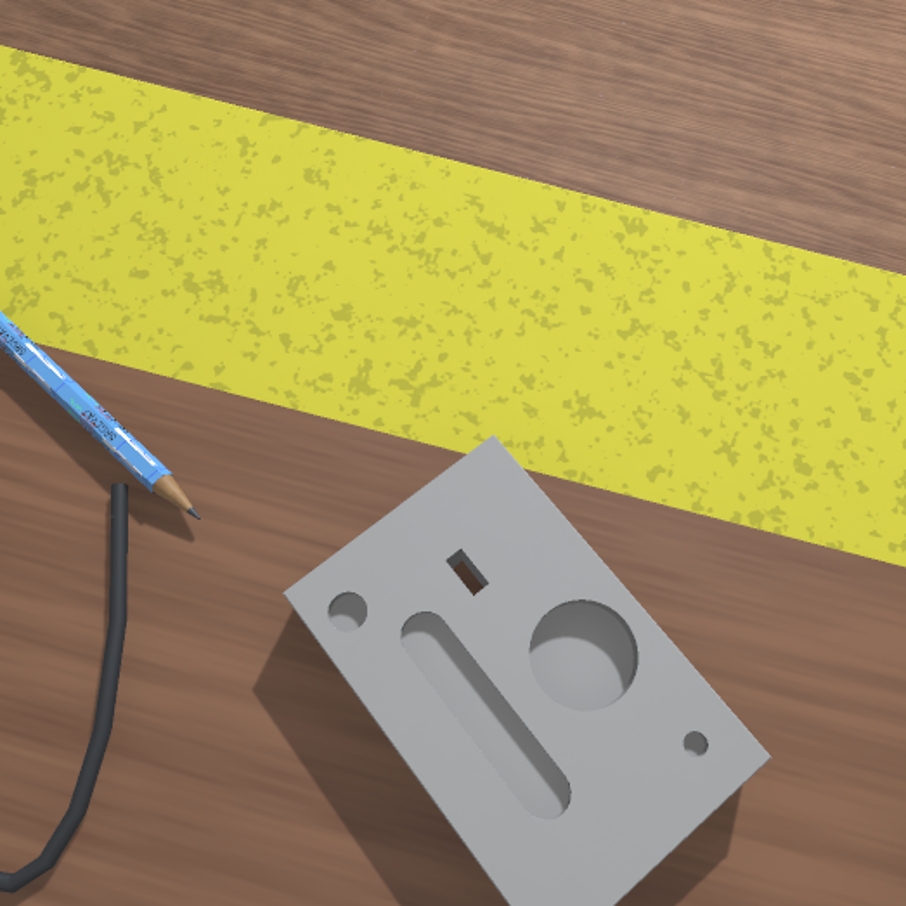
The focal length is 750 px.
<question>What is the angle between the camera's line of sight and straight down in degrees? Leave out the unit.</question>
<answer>20</answer>
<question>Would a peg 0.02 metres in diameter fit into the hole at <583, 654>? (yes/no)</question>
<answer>Yes.</answer>
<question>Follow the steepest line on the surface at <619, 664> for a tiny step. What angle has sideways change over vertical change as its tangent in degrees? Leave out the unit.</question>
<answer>90</answer>
